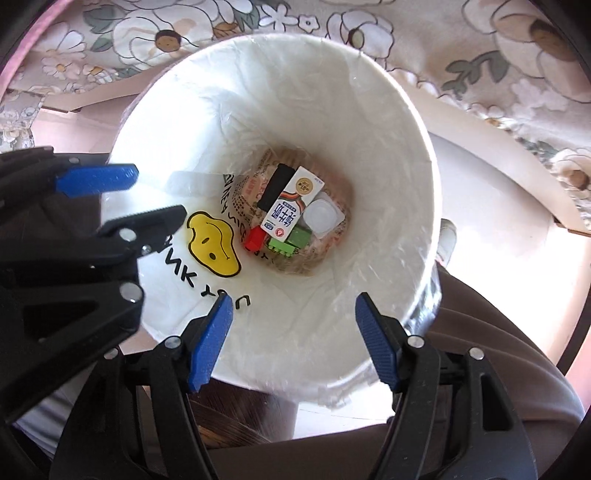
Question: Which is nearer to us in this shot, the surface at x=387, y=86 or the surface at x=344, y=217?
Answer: The surface at x=387, y=86

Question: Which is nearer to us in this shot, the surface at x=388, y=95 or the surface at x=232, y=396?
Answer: The surface at x=388, y=95

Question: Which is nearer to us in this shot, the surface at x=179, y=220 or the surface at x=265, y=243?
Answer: The surface at x=179, y=220

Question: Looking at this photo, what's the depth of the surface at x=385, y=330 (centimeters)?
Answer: 8.3cm

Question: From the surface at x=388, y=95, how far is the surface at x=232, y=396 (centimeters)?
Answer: 34.0cm

